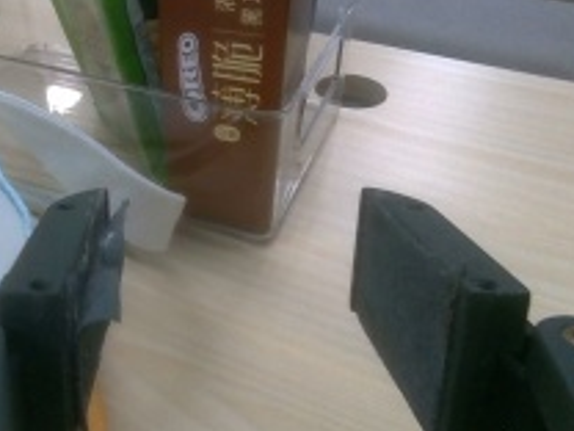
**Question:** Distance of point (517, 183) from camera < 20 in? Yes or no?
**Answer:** Yes

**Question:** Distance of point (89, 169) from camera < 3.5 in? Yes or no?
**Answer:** No

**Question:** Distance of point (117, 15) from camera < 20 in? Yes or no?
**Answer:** Yes

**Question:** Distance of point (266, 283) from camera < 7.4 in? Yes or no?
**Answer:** No

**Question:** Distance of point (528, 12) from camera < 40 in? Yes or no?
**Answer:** No

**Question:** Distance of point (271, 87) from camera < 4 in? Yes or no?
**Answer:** No

